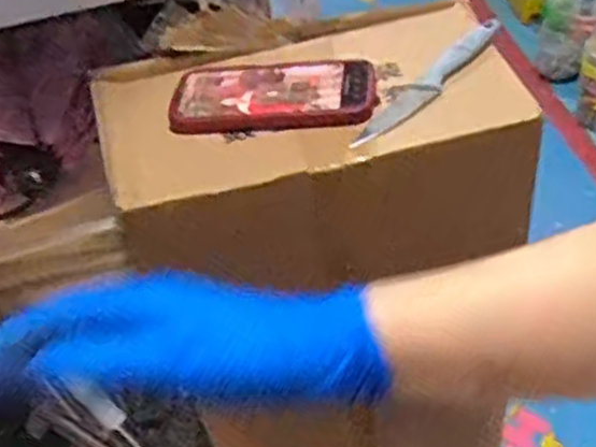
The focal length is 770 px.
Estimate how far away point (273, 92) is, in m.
0.62
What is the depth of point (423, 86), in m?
0.62
